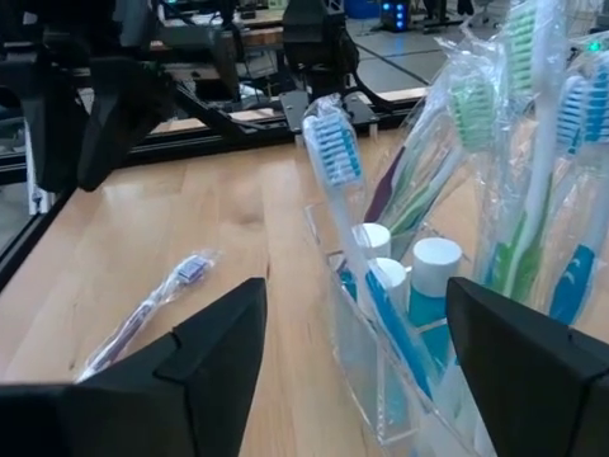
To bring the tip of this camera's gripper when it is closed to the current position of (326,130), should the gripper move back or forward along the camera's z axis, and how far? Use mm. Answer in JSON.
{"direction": "forward", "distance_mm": 44}

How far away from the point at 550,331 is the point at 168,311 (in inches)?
11.41

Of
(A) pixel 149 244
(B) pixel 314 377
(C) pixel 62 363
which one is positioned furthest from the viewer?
(A) pixel 149 244

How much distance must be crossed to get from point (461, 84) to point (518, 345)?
106 mm

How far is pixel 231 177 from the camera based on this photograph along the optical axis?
1.681 feet

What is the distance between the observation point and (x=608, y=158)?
0.422 ft

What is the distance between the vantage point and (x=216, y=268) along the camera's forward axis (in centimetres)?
35.7

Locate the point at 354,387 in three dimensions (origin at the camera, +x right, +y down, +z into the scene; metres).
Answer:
(0.030, 0.094, 0.242)

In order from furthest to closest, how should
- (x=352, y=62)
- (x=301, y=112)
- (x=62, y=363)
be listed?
(x=301, y=112), (x=352, y=62), (x=62, y=363)

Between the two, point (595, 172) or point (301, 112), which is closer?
point (595, 172)

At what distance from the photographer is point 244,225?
0.413 m

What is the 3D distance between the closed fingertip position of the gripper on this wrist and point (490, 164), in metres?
0.077

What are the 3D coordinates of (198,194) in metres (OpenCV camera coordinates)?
(-0.121, -0.039, 0.477)

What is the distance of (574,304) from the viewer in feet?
0.471

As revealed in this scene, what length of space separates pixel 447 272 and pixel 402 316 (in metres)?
0.036

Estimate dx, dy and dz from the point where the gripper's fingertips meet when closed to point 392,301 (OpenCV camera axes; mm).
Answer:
(21, 12, 59)

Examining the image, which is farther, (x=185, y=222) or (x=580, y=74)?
(x=185, y=222)

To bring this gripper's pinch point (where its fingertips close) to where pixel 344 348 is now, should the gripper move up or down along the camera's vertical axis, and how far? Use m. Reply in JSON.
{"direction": "down", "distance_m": 0.060}

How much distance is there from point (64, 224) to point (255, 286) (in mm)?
438

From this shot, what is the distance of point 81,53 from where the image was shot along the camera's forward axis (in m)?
0.262

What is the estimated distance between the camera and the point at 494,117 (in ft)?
0.465

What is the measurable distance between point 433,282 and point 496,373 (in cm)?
10.9

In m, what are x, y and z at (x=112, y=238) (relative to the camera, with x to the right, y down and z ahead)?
(-0.191, 0.009, 0.418)

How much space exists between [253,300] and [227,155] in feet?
1.646

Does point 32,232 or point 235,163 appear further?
point 235,163

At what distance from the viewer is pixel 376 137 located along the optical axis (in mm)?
568

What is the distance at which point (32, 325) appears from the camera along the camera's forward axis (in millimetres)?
322
